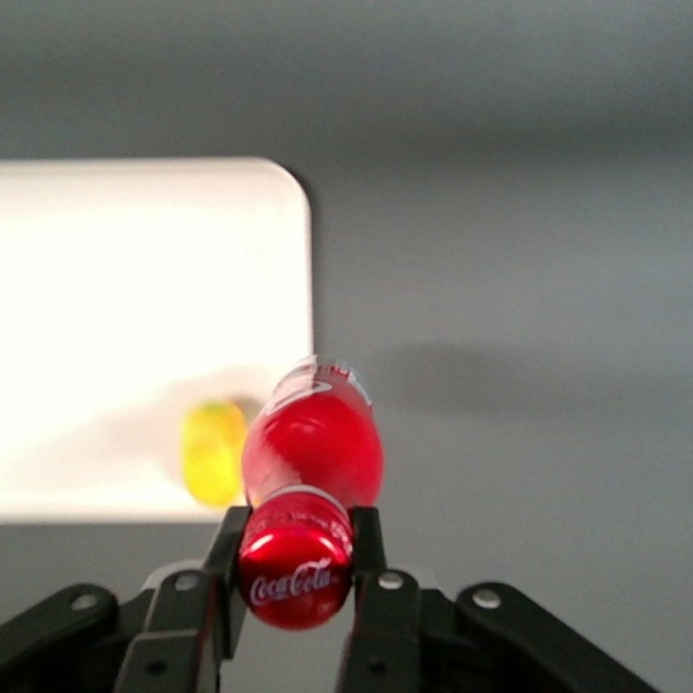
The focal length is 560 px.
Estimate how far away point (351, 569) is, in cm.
12.5
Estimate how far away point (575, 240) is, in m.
0.400
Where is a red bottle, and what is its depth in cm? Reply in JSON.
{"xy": [312, 451], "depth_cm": 16.9}
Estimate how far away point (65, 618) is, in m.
0.097
